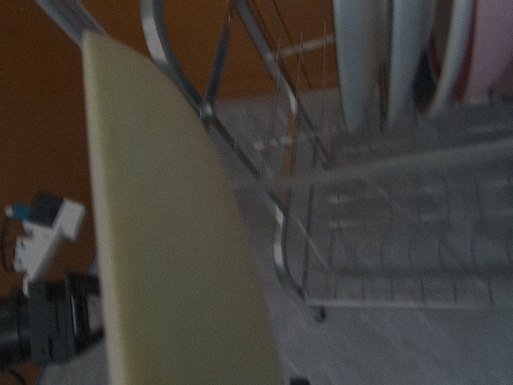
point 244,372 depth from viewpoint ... 7.0 centimeters.
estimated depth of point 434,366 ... 43.5 centimeters.
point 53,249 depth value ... 35.6 centimeters.
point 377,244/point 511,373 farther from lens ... Point 377,244.
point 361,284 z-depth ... 51.4 centimeters.
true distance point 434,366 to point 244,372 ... 44.6 centimeters.
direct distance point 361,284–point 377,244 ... 5.9 centimeters.
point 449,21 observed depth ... 17.2 centimeters.
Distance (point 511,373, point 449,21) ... 38.6 centimeters.
